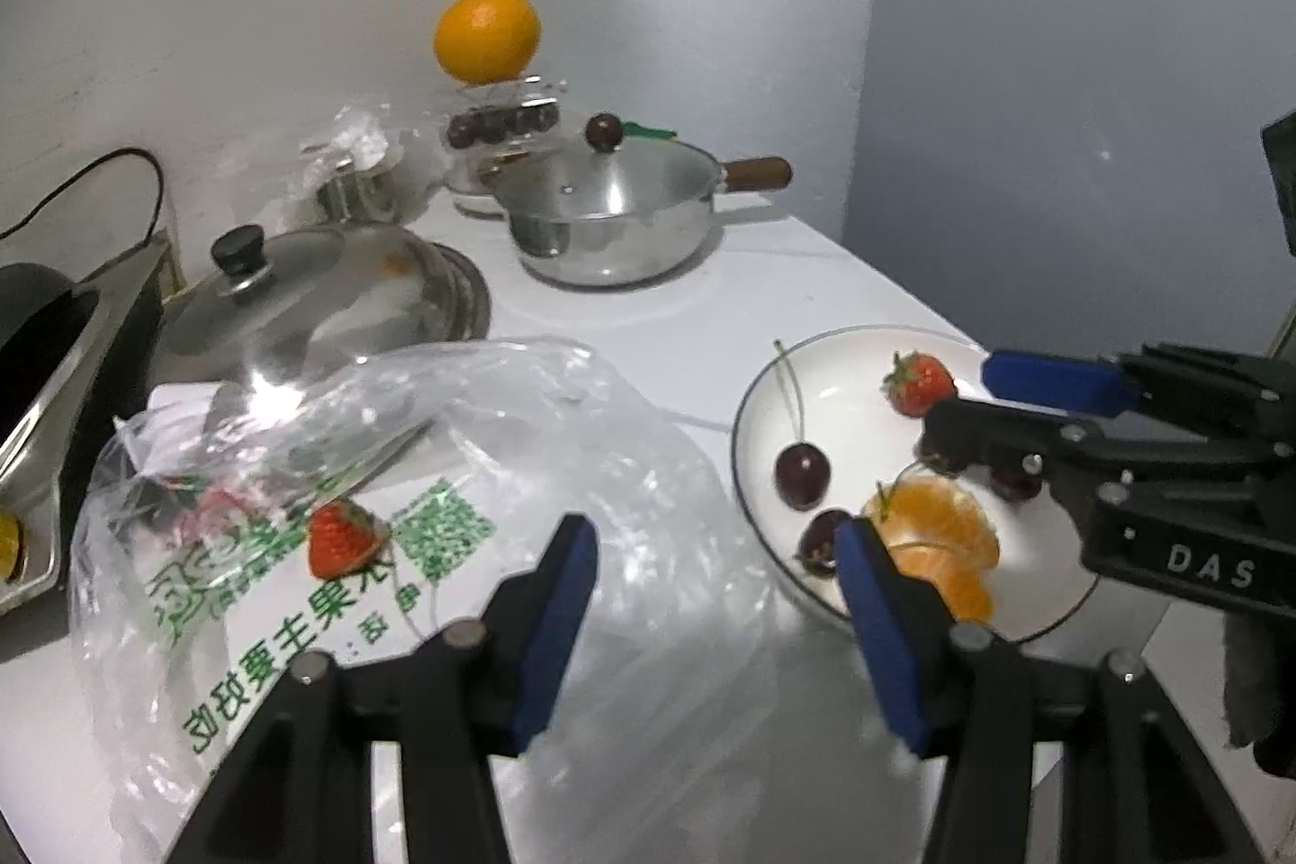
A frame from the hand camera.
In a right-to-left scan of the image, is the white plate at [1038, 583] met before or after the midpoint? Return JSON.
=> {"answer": "before"}
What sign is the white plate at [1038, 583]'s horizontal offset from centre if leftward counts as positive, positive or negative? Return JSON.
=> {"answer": "negative"}
